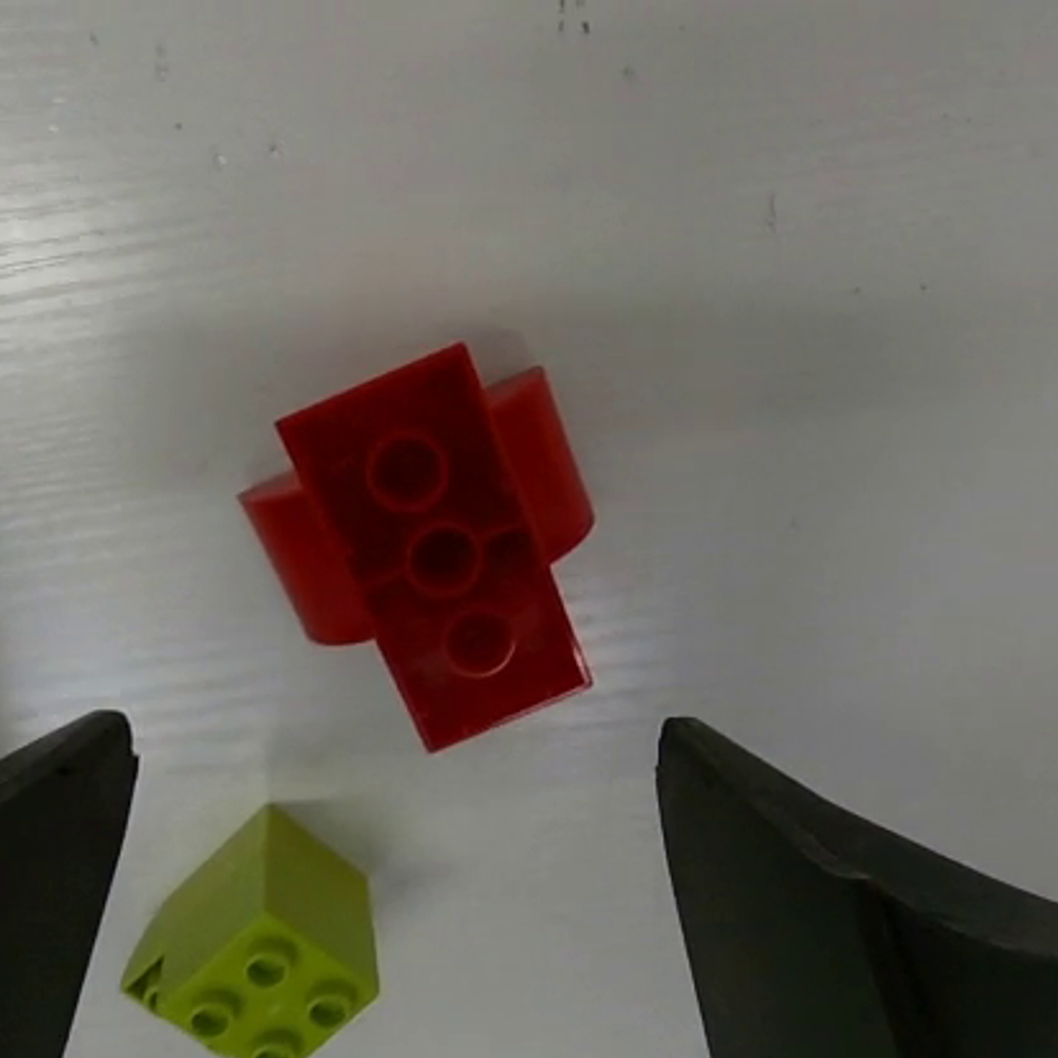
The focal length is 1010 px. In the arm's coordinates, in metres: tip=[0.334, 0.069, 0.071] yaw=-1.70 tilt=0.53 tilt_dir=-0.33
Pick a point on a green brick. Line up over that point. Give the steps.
Green brick: pixel (257, 961)
Where the gripper would land: (381, 678)
Offset right in the picture ≈ -0.024 m
Offset up in the picture ≈ -0.061 m
Picture right, in the arm's axes = (cos(yaw), sin(yaw)) = (cos(-1.70), sin(-1.70)) = (-0.129, -0.992)
Picture up, in the arm's axes = (-sin(yaw), cos(yaw)) = (0.992, -0.129)
Move = offset right × picture right + offset up × picture up = -0.024 × (-0.129, -0.992) + (-0.061) × (0.992, -0.129) = (-0.057, 0.032) m
Target = tip + move = (0.334, 0.069) + (-0.057, 0.032) = (0.277, 0.101) m
Distance to move = √((-0.057)² + 0.032²) = 0.065 m
Lined up before moving (within 0.02 m)? 0.065 ≥ 0.02, so no
